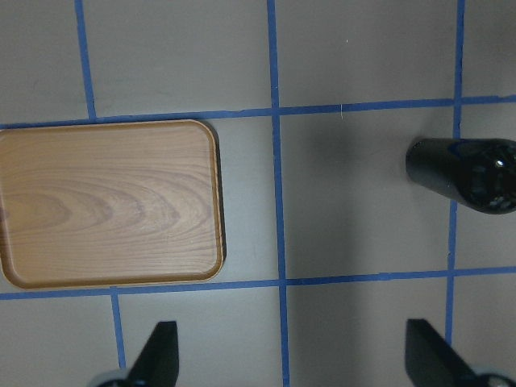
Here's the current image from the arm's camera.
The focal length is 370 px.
lateral move to align with the tray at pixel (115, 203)	21.2 cm to the left
end effector to the tray axial	35.7 cm
